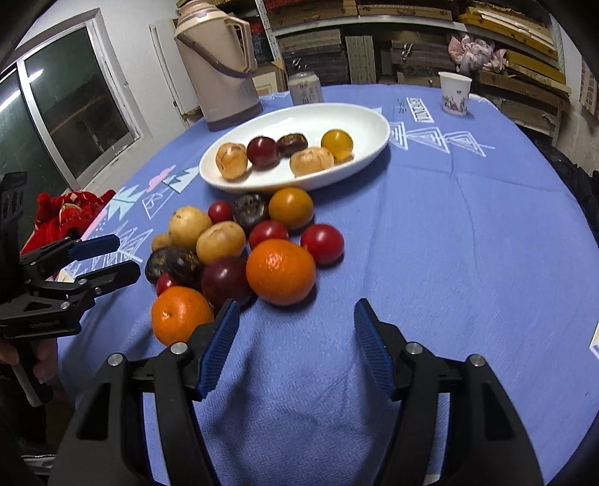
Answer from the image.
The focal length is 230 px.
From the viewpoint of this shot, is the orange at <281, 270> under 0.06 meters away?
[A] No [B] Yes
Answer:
A
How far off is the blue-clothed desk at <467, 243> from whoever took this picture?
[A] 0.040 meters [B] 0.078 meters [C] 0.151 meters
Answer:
C
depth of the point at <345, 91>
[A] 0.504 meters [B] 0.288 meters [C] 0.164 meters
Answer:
A
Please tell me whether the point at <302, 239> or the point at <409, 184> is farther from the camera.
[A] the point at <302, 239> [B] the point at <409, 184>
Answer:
B
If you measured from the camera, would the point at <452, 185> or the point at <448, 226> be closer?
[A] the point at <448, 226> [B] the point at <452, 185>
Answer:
A
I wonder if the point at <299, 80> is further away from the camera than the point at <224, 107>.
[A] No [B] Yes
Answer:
A
